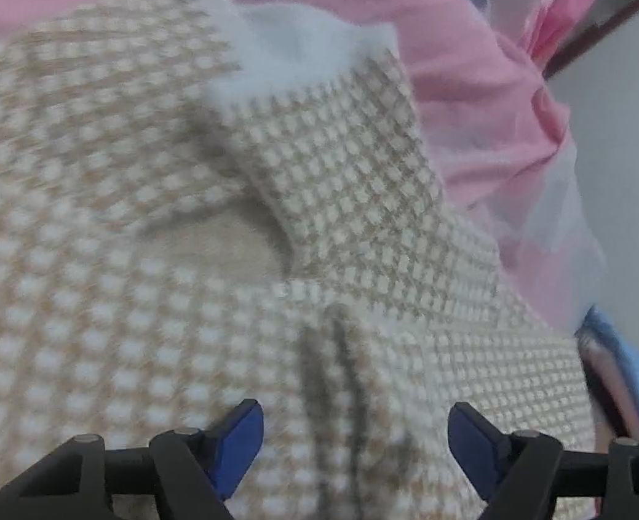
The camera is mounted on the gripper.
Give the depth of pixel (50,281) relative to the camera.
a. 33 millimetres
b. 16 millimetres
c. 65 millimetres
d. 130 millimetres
d.
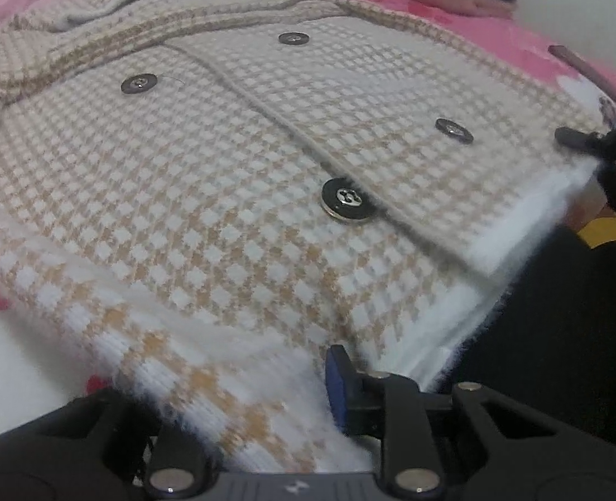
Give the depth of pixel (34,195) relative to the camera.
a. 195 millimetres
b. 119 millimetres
a.
